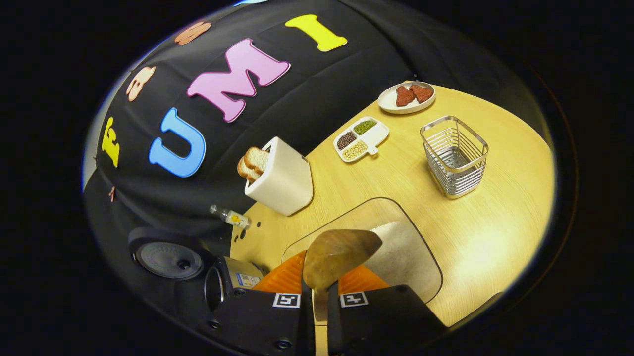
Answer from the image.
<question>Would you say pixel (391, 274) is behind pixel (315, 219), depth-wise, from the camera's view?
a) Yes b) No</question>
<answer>b</answer>
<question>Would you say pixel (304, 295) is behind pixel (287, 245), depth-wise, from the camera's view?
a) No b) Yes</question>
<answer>a</answer>
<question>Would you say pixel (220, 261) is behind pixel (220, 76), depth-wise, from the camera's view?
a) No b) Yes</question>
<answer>a</answer>
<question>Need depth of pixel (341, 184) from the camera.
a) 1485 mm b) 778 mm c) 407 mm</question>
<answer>c</answer>
